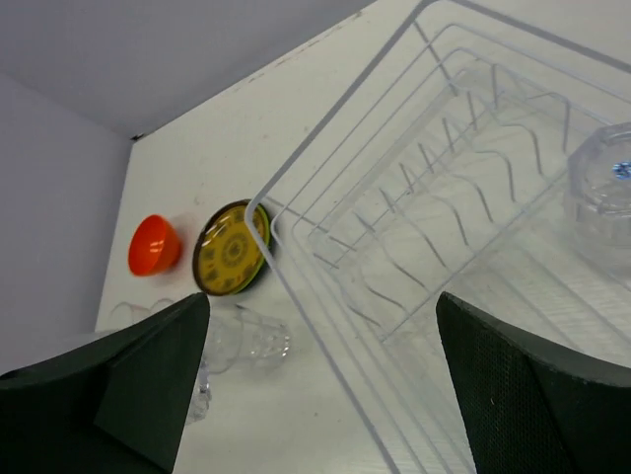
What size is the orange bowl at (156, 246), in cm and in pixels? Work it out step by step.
True size ≈ 10.9 cm
Opposite edges: (141, 275), (168, 221)
Size in the image = √((168 - 141)² + (275 - 221)²) = 60 px
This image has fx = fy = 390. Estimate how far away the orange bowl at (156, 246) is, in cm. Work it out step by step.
Distance = focal length · true size / size in the image = 390 · 10.9 / 60 = 70.8 cm
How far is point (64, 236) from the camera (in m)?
0.830
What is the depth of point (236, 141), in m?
0.695
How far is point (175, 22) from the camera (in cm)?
66.1
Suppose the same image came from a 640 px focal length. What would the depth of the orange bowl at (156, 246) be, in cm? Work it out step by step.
Distance = focal length · true size / size in the image = 640 · 10.9 / 60 = 116.3 cm
